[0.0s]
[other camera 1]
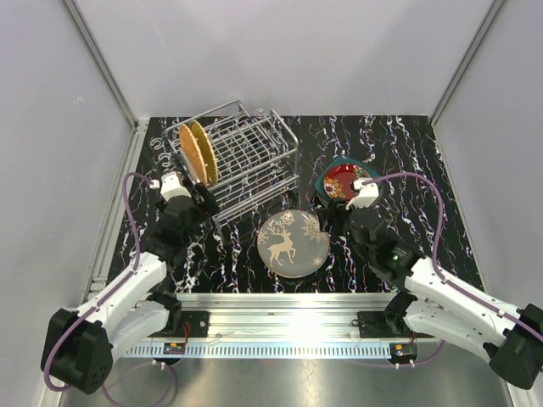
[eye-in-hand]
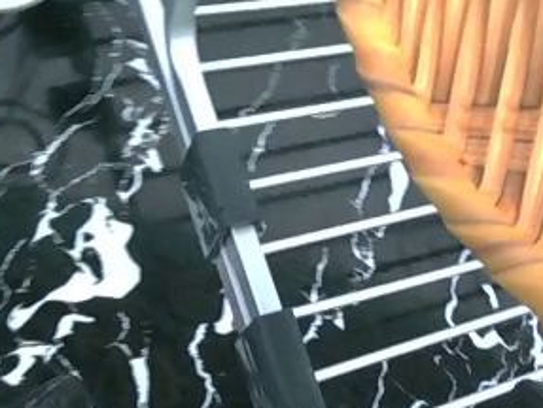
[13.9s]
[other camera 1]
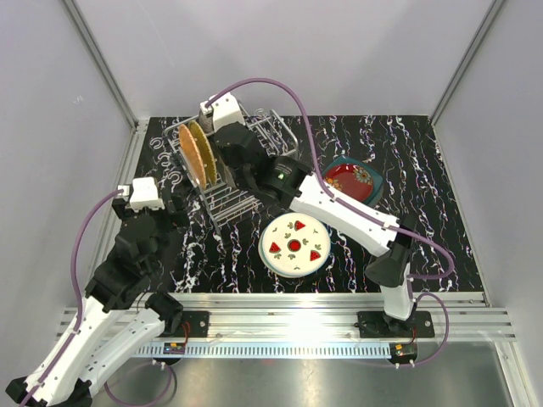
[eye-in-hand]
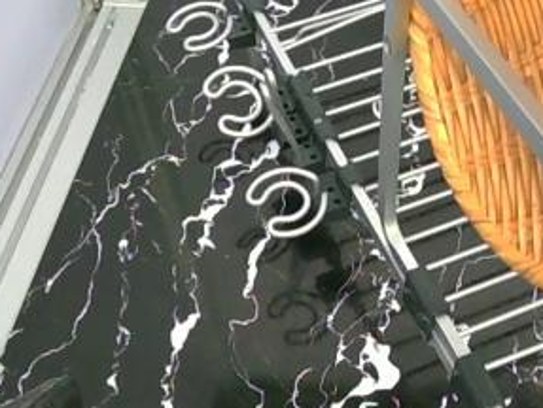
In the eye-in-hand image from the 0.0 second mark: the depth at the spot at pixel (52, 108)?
29.8 cm
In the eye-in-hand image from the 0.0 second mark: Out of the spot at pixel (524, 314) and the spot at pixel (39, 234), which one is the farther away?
the spot at pixel (524, 314)
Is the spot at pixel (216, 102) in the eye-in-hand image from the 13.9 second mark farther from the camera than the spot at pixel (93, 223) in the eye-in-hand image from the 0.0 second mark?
yep
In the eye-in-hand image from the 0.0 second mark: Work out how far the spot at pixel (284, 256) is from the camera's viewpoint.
29.9 cm
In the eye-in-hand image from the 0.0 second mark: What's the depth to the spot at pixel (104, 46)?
31.5 cm
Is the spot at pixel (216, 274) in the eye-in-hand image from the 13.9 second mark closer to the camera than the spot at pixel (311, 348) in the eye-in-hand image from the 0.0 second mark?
nope
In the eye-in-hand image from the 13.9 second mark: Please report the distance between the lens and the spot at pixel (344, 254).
49.4 cm
